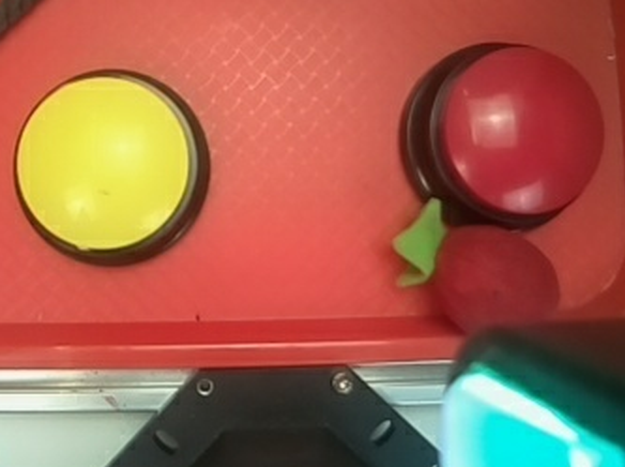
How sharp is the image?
Slightly soft and grainy
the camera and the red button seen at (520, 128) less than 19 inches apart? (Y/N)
Y
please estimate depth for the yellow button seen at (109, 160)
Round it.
approximately 9 inches
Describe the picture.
A wrist or gripper camera looks down at a red tray holding a yellow button, a red button and a red toy fruit or vegetable with a green leaf, with black gripper parts at the bottom.
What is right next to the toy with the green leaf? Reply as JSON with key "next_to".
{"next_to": "red button"}
